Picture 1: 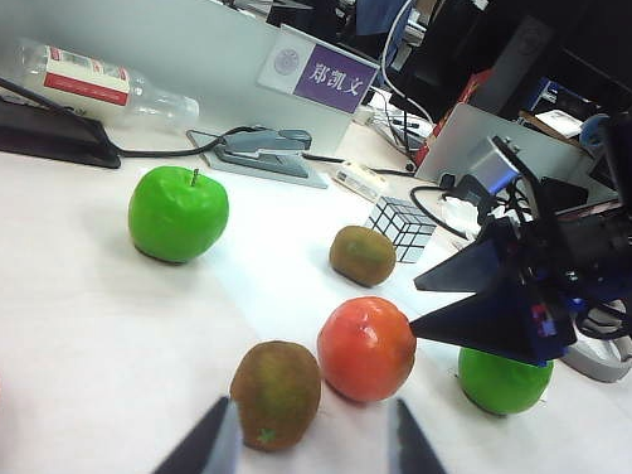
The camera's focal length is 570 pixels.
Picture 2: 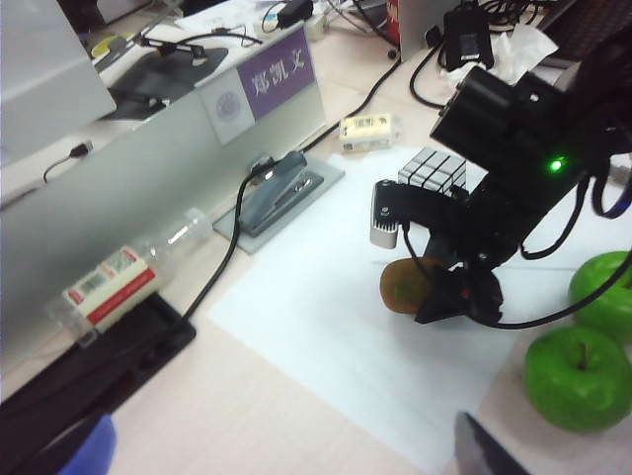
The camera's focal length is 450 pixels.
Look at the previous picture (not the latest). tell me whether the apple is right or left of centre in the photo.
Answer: left
